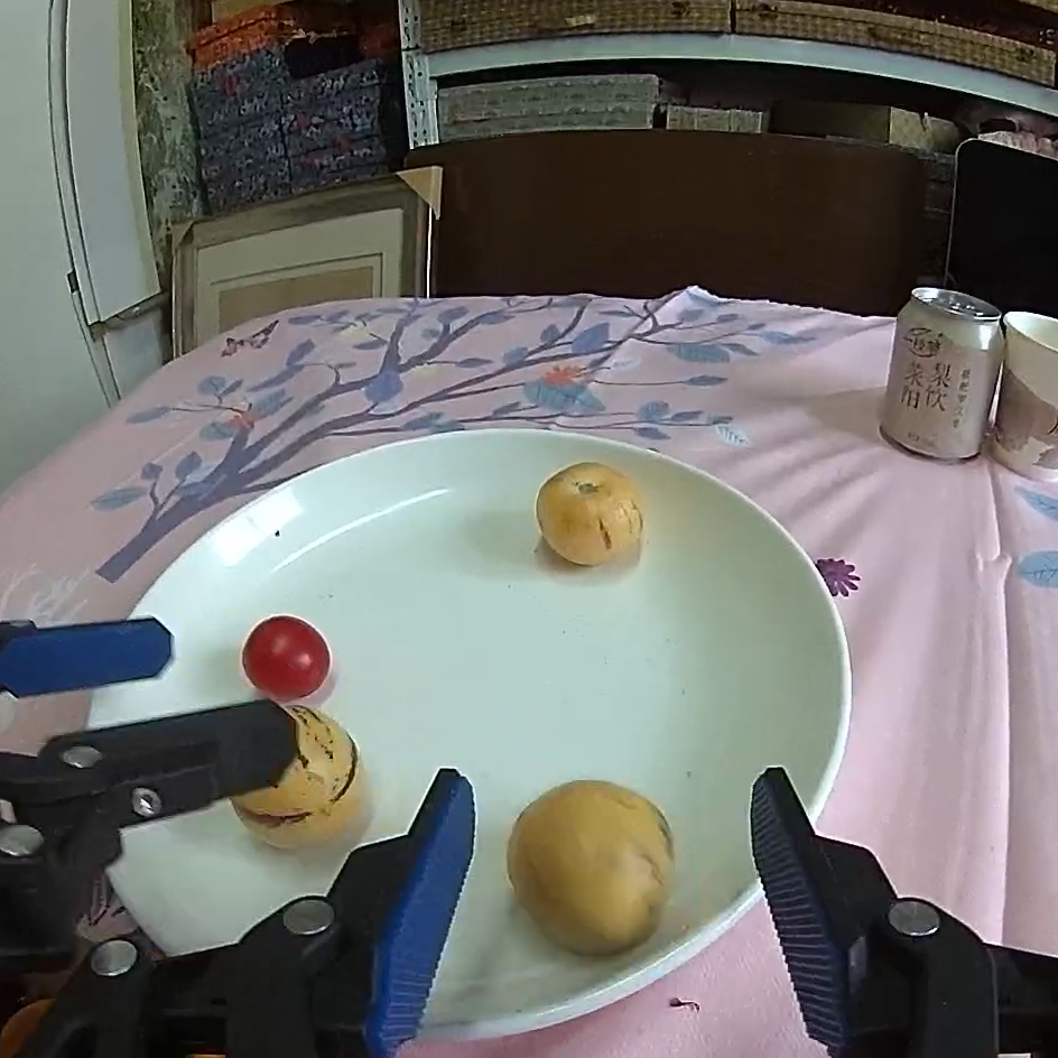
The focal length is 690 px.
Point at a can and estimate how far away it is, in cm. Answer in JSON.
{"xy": [942, 373], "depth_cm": 33.1}
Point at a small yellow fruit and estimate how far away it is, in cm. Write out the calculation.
Location: (590, 513)
Opposite edges: (536, 514), (642, 514)
Apparent size = 642 - 536 = 106 px
Actual size: about 4.1 cm
Distance = focal length * actual size / apparent size = 690 * 4.1 / 106 = 26.7 cm
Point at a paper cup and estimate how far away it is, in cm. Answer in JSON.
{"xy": [1054, 398], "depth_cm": 31.0}
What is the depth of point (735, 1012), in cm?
15.3
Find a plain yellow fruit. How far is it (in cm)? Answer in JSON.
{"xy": [592, 865], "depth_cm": 14.3}
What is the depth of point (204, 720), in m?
0.113
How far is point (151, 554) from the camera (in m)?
0.310
